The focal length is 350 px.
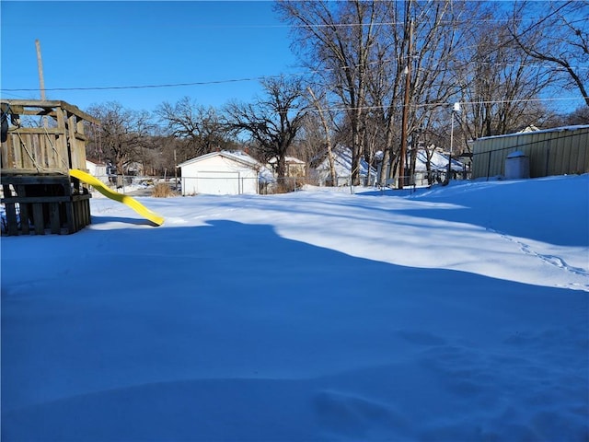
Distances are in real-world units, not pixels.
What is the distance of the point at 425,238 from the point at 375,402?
13.2 ft

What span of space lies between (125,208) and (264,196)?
5933 mm

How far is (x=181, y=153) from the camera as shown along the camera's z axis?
51.0m

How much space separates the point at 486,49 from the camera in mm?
24438

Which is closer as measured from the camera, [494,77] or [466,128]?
[494,77]

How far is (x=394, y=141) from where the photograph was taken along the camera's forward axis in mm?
31328

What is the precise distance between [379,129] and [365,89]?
4066 mm

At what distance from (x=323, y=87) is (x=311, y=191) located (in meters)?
10.9

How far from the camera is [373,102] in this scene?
26.9 m

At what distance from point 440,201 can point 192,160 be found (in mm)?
26243

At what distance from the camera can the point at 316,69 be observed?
26688 mm

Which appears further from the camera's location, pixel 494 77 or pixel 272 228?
pixel 494 77

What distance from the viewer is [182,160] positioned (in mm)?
51781

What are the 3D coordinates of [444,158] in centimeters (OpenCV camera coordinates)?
(2298, -955, 5372)

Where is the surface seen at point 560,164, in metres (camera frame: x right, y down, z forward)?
(11.13, -2.37, 14.61)

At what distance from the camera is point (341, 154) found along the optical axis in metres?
42.8

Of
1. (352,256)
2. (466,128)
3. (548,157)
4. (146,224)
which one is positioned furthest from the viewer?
(466,128)

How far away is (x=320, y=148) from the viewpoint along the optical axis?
3850 centimetres

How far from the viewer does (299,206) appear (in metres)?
9.30

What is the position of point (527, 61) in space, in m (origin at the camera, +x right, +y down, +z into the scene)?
(16.33, -11.18, 24.47)

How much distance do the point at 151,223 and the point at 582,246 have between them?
7.29 metres

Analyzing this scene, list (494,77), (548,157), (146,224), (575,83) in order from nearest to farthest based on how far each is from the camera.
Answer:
1. (146,224)
2. (548,157)
3. (575,83)
4. (494,77)

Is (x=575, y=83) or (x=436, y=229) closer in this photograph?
(x=436, y=229)
